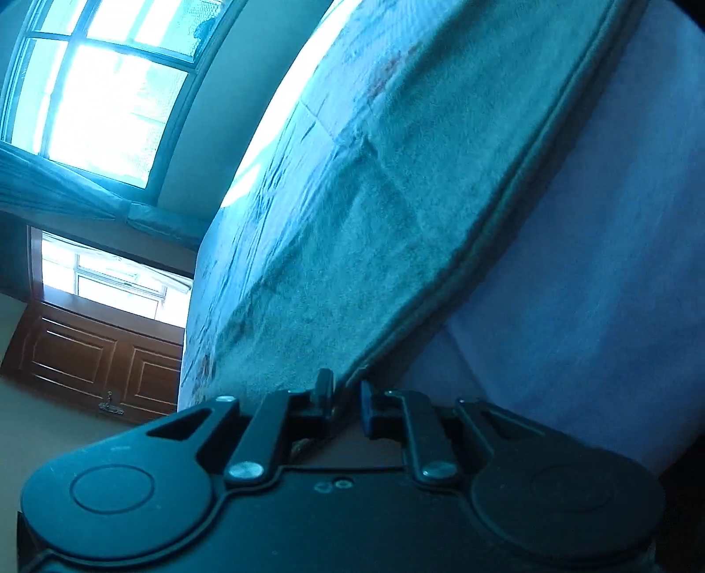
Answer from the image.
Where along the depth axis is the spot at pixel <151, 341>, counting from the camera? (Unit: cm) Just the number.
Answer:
232.1
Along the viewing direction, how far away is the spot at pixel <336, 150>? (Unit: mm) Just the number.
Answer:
302
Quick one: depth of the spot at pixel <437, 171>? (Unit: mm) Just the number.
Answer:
164
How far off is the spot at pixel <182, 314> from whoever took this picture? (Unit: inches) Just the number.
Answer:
151.9
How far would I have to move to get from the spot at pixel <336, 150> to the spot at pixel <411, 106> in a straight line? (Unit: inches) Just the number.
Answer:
4.6
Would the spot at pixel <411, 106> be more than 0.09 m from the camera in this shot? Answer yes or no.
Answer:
Yes
